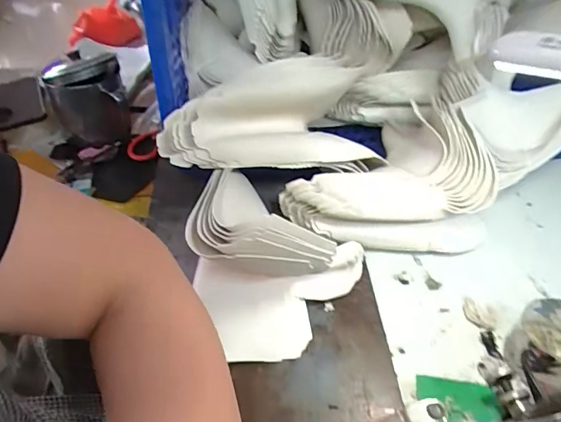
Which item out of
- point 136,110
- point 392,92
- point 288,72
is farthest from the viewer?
point 136,110

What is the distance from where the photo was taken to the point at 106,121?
706 mm

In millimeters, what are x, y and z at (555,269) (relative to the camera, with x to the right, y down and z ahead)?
(308, 65, 484)

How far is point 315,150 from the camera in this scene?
46.3 cm

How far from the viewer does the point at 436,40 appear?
0.67 meters

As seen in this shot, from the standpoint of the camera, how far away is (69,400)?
16.74 inches

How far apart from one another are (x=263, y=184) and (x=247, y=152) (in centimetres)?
11.5

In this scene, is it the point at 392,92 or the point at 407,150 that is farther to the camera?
the point at 392,92

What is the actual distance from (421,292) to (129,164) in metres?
0.49

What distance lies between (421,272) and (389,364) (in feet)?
0.39

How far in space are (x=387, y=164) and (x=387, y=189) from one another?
0.226ft

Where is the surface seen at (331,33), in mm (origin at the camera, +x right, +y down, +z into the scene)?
(64, -222, 543)

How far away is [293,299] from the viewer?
429mm

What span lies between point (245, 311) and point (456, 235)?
0.26m

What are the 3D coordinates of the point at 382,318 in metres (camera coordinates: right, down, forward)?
(0.104, 0.110, 0.443)

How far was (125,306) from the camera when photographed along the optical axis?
24.5 cm

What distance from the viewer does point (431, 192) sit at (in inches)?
16.66

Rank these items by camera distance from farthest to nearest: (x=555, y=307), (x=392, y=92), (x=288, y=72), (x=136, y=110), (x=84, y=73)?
(x=136, y=110) → (x=84, y=73) → (x=392, y=92) → (x=288, y=72) → (x=555, y=307)

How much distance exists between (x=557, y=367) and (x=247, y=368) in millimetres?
260

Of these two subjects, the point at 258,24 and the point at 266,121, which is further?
the point at 258,24

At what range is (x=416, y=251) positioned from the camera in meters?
0.49

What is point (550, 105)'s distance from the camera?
0.55 meters

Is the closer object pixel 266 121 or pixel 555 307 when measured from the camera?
pixel 555 307
